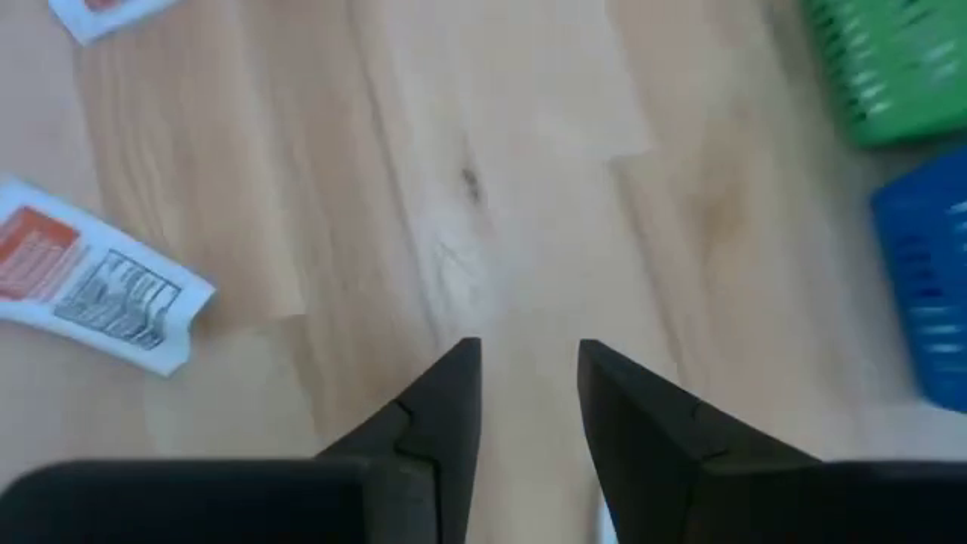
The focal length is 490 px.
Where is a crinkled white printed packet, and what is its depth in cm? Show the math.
Location: (92, 287)
Edge pixels: (67, 336), (110, 228)
Apparent span = sqrt((110 - 67)^2 + (336 - 228)^2) = 116 px
True span ≈ 2.9 cm
Distance = focal length * true span / apparent span = 490 * 2.9 / 116 = 12.2 cm
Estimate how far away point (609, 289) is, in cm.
16.5
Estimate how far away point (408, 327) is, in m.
0.14
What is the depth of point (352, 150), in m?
0.15
